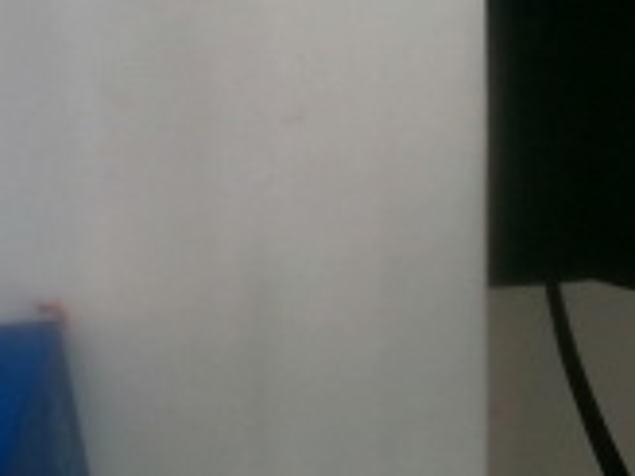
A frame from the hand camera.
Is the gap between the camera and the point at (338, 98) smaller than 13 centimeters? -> no
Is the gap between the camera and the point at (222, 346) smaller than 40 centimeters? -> yes
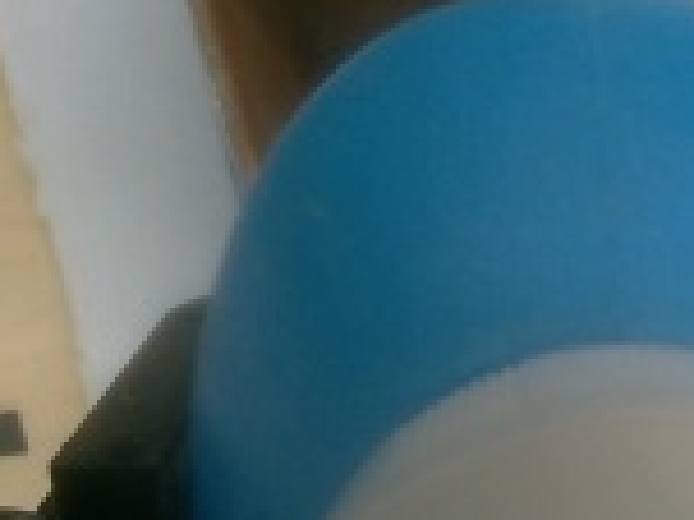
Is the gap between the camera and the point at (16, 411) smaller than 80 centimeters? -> yes
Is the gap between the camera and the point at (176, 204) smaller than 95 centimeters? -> yes
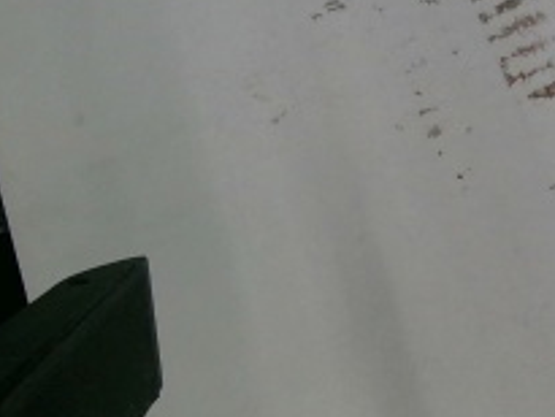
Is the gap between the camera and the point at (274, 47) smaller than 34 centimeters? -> yes
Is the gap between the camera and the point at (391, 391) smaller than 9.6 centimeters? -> no
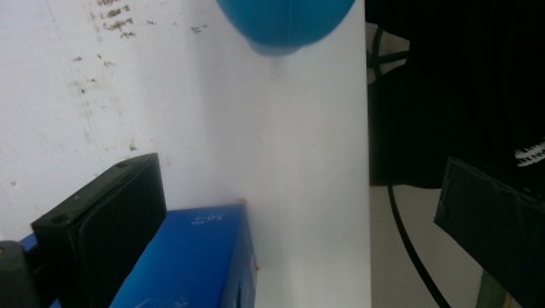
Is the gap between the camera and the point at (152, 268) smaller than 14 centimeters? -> no
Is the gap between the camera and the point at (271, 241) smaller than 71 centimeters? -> yes
